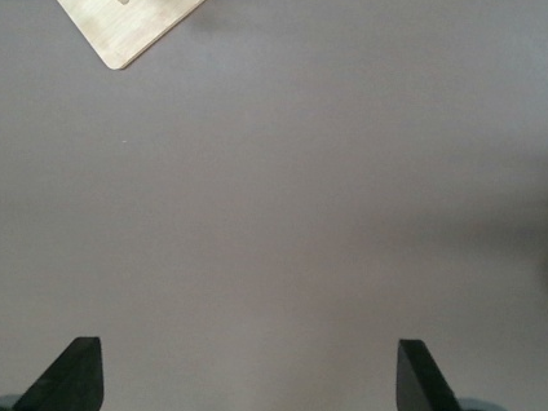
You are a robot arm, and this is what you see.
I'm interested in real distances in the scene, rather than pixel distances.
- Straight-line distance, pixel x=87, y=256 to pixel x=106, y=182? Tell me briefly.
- Around 10.9 cm, point to point.
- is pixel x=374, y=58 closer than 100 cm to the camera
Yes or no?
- yes
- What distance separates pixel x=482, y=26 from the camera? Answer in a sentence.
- That's 57.2 cm.
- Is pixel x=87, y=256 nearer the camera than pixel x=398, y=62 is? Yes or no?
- no
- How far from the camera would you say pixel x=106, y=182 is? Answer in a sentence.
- Pixel x=106, y=182 sits about 67.0 cm away.
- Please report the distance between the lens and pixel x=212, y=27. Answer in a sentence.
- I'd say 60.9 cm.
